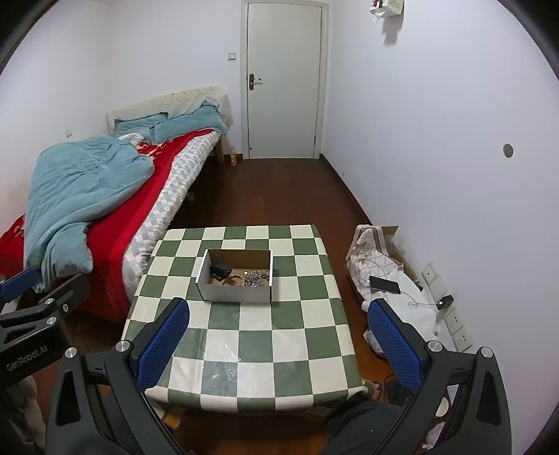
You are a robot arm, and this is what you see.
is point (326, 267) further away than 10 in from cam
yes
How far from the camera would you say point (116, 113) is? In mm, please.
In this image, the depth of point (116, 113) is roughly 1753 mm.
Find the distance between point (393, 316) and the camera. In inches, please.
The camera is separated from point (393, 316) by 3.5 in.
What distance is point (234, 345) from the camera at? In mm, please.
The depth of point (234, 345) is 434 mm.
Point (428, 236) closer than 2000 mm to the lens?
yes
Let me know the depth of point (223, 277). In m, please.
The estimated depth of point (223, 277) from the camera is 0.571 m.
